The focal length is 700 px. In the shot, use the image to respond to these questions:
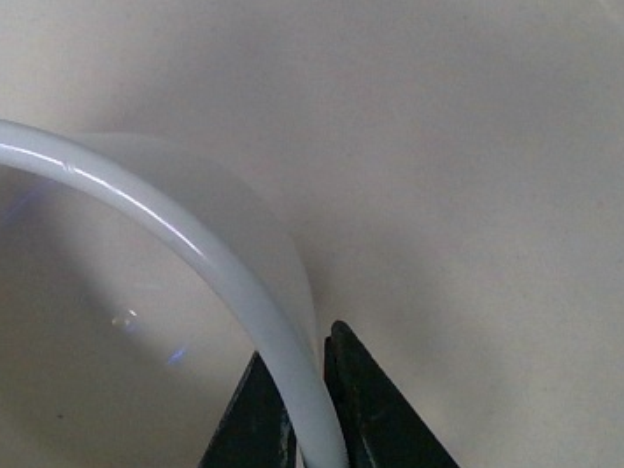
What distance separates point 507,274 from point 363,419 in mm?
116

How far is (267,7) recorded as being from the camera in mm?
182

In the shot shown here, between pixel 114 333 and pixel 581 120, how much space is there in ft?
0.435

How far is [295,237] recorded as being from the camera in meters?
0.181

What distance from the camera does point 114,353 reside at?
0.564 ft

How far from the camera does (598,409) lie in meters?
0.187

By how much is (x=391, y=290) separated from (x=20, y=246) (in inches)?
3.71

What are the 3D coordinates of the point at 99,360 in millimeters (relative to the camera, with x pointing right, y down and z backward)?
(-53, 31, -171)

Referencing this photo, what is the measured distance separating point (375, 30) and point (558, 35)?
0.159 ft

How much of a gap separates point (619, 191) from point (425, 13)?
0.069 m

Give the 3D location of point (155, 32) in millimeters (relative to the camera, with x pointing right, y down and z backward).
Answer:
(-42, -53, -179)

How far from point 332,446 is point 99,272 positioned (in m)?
0.110

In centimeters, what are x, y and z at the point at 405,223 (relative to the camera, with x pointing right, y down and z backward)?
(2.4, -0.3, -18.4)

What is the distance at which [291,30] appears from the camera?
0.599 feet

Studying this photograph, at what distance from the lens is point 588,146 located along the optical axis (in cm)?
18.8

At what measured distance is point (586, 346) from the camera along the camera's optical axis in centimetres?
18.7

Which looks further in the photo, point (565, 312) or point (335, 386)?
point (565, 312)

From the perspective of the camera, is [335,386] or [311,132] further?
[311,132]

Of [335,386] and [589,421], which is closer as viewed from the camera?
[335,386]

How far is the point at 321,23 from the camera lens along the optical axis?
18.3 cm

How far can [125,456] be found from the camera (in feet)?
0.560
